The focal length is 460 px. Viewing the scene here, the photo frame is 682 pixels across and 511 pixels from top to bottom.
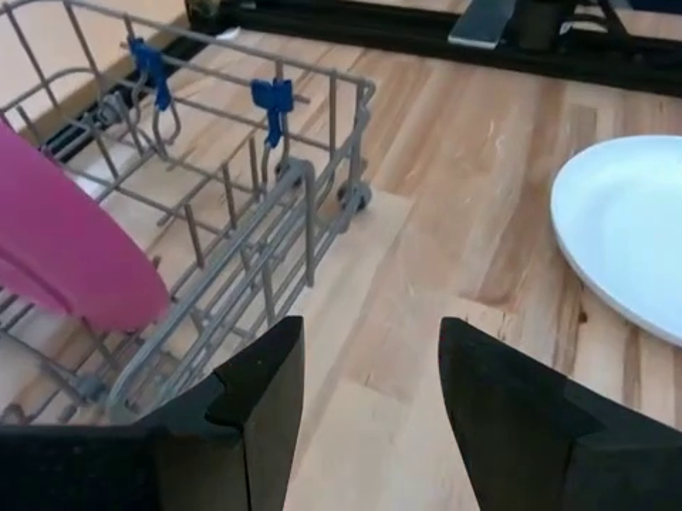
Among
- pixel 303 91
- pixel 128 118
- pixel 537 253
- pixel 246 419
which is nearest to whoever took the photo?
pixel 246 419

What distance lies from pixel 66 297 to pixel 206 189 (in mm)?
204

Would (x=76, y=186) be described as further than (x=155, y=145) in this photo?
No

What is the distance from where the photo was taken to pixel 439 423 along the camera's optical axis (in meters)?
0.258

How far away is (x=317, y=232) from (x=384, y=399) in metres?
0.140

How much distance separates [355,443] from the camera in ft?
0.823

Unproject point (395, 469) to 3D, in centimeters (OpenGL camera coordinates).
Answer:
(2.8, -11.3, -24.2)

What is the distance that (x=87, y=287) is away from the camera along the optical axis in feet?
0.585

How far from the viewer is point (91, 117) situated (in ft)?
1.442

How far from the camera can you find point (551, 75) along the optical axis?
0.497 m

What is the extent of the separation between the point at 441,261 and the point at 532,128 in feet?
0.658

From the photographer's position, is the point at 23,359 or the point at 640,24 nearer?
the point at 23,359

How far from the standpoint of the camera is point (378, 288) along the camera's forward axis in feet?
1.049

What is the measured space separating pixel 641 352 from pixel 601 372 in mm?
31

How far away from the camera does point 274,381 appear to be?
0.243 ft

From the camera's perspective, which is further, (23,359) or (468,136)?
(468,136)

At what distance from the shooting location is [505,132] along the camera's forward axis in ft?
1.450

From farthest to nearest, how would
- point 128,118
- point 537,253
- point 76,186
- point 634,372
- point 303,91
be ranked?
point 303,91, point 128,118, point 537,253, point 634,372, point 76,186

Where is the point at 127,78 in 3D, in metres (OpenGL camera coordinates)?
(-0.237, 0.196, -0.495)

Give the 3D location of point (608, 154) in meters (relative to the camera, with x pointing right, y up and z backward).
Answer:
(0.212, 0.081, -0.375)

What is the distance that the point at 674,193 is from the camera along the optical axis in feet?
1.202

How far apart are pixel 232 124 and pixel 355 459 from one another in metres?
0.328
